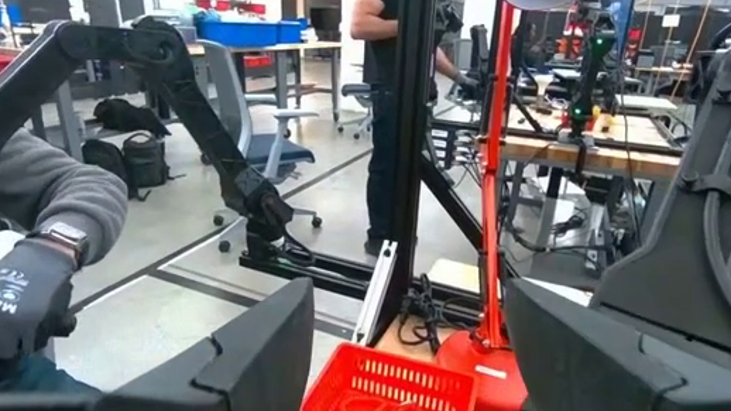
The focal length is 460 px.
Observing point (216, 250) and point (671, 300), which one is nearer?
point (671, 300)

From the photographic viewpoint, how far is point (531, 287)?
0.311 feet

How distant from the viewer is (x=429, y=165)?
580 mm

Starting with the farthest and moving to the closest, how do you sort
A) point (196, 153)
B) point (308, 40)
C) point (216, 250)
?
1. point (308, 40)
2. point (196, 153)
3. point (216, 250)

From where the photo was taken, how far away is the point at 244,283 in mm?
2302

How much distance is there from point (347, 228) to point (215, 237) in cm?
81.0

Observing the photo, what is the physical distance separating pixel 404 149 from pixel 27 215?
519 mm

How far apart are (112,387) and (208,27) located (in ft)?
10.045

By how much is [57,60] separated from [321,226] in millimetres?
2442

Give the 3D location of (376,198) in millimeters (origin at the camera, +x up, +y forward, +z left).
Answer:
(38, 2535, -59)

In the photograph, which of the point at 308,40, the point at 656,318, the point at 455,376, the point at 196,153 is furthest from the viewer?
the point at 308,40

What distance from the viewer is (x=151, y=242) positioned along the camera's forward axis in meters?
2.688

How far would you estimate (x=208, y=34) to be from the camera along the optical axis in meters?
3.838

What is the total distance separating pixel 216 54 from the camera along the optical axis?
7.738 ft

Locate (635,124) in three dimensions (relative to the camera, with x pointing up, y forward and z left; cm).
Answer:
(35.8, 202.2, -120.6)

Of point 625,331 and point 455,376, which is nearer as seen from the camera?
point 625,331

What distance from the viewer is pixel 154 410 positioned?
0.141ft

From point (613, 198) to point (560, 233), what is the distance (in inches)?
21.22

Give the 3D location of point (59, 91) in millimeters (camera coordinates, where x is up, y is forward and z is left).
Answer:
(700, 2843, 1874)

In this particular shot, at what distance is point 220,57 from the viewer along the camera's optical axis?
2.328 metres

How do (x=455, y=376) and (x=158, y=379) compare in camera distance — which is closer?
(x=158, y=379)

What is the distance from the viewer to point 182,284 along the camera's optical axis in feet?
7.465

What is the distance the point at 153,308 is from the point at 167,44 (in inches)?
70.88
